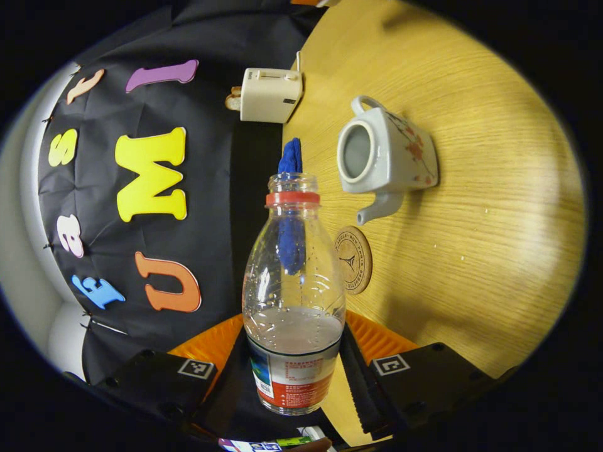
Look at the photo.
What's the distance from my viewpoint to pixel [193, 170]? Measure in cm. 54.1 cm
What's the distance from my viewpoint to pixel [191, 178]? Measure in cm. 54.7 cm
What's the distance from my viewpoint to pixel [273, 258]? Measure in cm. 9.0 cm
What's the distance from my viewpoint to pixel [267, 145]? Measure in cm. 59.1 cm
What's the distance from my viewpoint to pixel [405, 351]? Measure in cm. 7.1 cm
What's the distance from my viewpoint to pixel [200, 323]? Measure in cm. 64.0 cm
